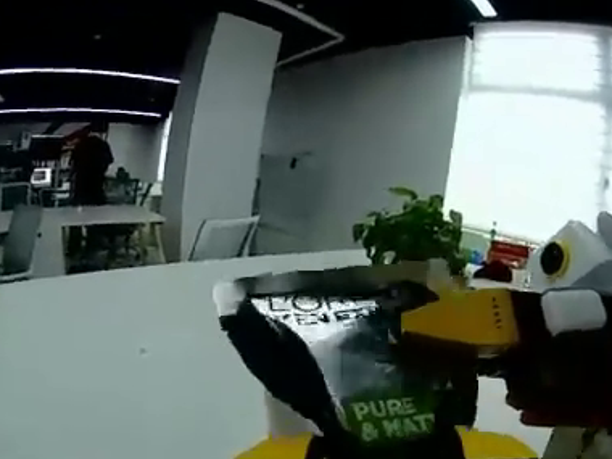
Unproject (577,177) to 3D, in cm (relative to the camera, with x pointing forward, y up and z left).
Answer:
(179.0, 43.5, -182.9)

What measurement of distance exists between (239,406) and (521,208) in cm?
239.3

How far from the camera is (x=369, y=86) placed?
3.064 meters

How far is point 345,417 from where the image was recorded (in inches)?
3.85

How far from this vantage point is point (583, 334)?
0.110 metres

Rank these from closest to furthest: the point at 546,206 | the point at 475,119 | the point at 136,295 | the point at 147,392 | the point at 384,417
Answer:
the point at 384,417
the point at 147,392
the point at 136,295
the point at 546,206
the point at 475,119

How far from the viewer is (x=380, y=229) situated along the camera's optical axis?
1.094m

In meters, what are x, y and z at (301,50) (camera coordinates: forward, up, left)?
(3.653, 2.114, 0.150)

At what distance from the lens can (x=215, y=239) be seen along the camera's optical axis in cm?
137.1

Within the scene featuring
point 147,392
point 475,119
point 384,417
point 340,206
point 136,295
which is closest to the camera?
point 384,417

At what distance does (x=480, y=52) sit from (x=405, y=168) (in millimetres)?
1240

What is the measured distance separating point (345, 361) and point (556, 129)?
2619 mm

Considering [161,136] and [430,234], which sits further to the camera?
[161,136]

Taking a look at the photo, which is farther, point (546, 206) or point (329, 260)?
point (546, 206)

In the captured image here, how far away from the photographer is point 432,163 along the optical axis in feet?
8.518

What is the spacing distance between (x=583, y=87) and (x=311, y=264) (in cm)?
231.0

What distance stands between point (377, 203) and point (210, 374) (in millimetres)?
2607

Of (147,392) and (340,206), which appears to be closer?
(147,392)

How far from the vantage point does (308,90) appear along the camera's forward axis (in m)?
3.644

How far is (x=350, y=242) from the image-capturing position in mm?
3154

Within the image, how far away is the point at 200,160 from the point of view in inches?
112.39

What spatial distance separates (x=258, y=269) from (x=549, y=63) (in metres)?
2.528

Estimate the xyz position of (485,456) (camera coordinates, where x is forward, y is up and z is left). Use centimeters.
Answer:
(6.6, -6.0, -4.5)
